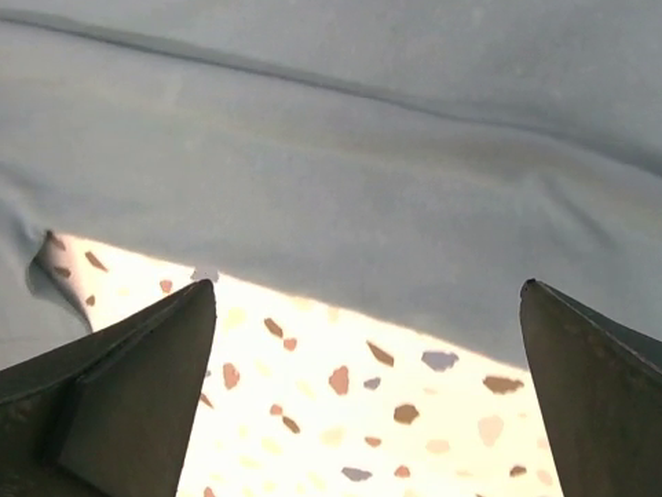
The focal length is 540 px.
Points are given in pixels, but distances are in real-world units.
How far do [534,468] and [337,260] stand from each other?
0.480 ft

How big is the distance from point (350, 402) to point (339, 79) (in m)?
0.174

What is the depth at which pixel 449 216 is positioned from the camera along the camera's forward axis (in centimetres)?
23.5

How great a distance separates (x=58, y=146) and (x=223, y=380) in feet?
0.536

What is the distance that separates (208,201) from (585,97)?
185 mm

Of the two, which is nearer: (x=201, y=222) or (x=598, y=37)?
(x=598, y=37)

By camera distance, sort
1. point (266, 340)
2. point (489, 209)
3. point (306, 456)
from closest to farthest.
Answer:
point (489, 209) < point (266, 340) < point (306, 456)

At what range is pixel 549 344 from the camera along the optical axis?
121 mm

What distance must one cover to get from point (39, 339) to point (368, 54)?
0.309m

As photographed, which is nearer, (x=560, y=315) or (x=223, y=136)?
(x=560, y=315)

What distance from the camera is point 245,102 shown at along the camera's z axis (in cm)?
25.2

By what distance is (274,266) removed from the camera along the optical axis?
0.284 metres

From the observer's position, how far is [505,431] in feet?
0.885

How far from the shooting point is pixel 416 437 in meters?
0.294

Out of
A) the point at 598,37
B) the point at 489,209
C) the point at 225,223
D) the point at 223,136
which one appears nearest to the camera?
the point at 598,37

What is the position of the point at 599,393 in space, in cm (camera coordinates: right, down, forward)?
(4.8, 2.6, 9.5)

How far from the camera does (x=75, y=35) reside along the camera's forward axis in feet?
0.900

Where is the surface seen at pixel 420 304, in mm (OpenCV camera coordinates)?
(43, 27, 259)

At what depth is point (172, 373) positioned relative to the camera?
0.120 m

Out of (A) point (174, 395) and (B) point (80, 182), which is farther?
(B) point (80, 182)

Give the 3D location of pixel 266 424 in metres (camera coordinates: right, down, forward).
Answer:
(-0.039, 0.107, 0.336)

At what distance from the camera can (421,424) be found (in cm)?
28.9

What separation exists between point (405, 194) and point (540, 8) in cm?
9.2
